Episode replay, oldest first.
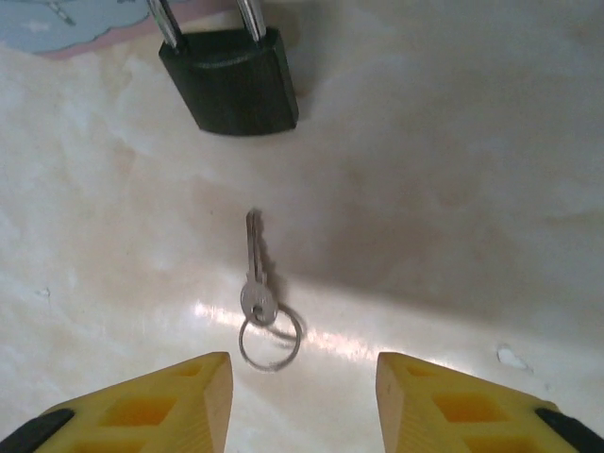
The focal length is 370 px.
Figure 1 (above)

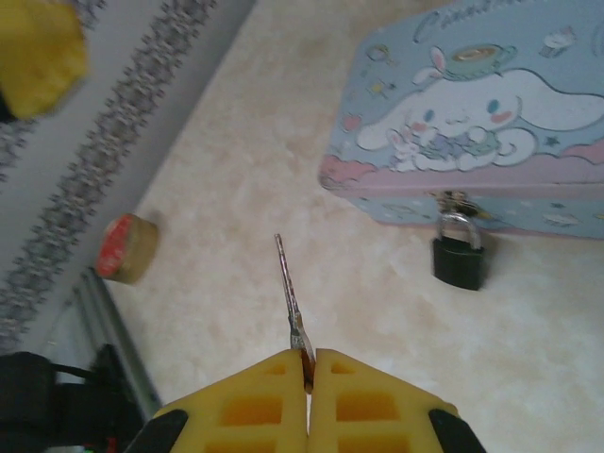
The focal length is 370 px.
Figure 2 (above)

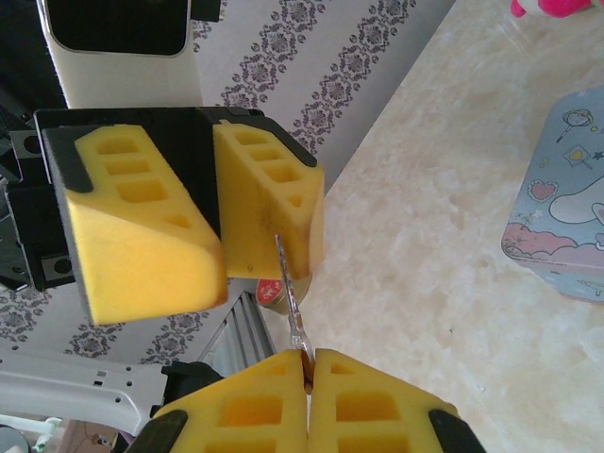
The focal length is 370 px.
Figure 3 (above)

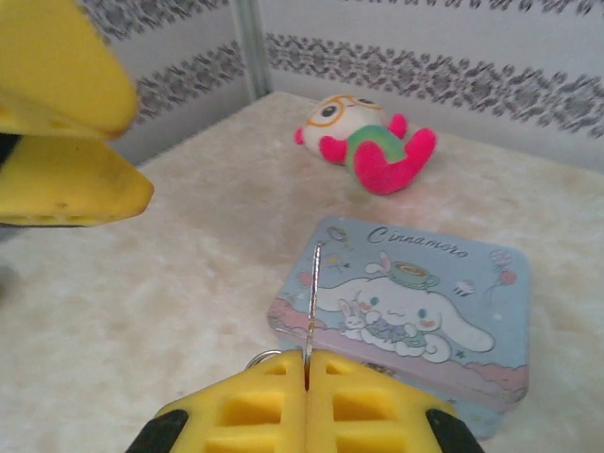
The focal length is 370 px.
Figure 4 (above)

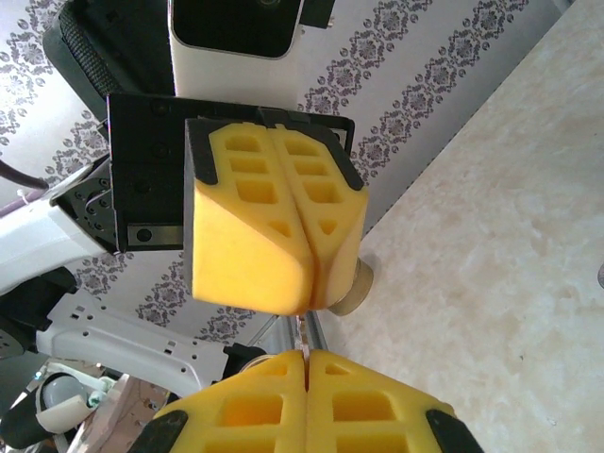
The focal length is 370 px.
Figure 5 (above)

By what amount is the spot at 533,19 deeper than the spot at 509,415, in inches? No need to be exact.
14
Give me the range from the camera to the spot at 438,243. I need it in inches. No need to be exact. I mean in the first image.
4
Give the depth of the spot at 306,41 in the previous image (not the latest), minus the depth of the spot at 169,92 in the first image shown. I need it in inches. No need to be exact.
22
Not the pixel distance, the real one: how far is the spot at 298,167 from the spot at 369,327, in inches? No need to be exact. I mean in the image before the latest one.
13
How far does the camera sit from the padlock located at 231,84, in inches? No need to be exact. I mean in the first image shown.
4
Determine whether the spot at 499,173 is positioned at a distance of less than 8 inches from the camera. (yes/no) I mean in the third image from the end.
no
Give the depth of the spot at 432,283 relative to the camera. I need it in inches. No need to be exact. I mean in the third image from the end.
15
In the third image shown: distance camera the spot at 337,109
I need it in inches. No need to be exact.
27
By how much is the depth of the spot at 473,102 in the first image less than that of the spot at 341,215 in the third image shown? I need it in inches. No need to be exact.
19
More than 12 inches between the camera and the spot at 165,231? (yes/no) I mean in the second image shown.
yes
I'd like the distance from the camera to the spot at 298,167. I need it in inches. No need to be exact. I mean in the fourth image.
22
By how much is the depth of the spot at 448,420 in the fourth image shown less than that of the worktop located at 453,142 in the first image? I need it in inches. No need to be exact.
2
